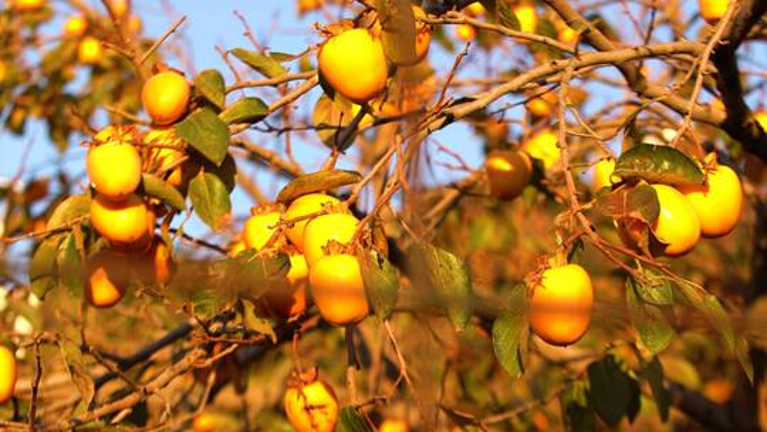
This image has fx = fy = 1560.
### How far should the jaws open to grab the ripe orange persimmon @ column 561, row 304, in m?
0.05

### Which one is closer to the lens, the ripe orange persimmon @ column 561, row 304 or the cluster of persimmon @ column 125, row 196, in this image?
ripe orange persimmon

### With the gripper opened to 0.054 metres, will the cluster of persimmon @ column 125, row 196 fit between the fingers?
No.

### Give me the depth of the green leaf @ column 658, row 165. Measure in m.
1.28

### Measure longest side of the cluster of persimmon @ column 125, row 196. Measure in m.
0.23

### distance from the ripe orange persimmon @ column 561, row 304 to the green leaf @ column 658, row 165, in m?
0.15

